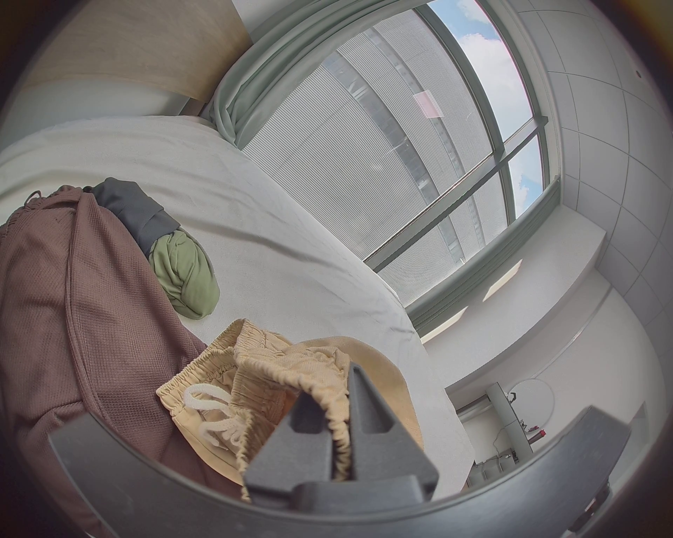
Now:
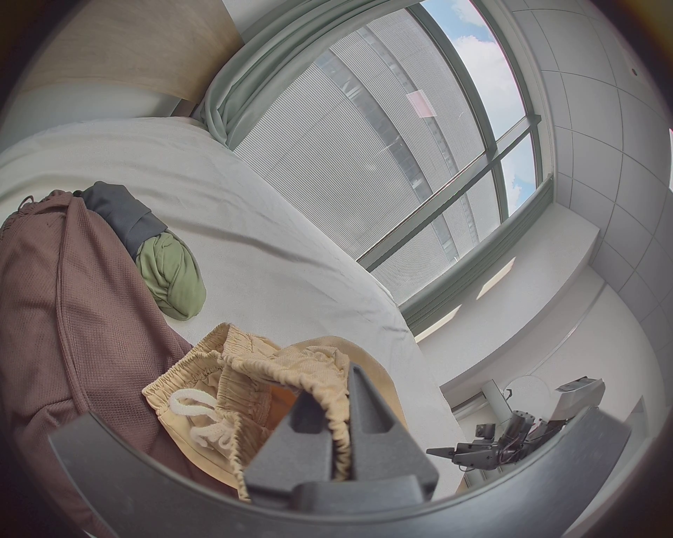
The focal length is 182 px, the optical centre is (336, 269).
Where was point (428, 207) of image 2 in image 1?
[435, 209]
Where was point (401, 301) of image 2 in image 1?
[407, 303]
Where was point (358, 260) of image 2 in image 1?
[364, 260]
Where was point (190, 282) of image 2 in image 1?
[204, 281]
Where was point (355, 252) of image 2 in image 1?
[361, 253]
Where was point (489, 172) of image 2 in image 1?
[496, 174]
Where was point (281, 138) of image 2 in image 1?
[290, 138]
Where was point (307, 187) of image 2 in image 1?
[315, 187]
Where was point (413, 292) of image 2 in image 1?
[420, 294]
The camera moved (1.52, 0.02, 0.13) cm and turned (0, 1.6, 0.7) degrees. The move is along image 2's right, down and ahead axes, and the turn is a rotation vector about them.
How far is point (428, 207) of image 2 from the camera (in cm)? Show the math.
Match in image 1: (435, 209)
Lens distortion: too large to triangulate
Depth ≈ 137.3 cm
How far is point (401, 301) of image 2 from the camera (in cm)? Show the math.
Match in image 1: (407, 303)
Lens distortion: small
Corrected for the turn = (407, 303) rotated by (0, -1.6, -0.7) degrees = (402, 302)
Shift in x = 402 - 401 = 1 px, too small to triangulate
Depth ≈ 190.9 cm
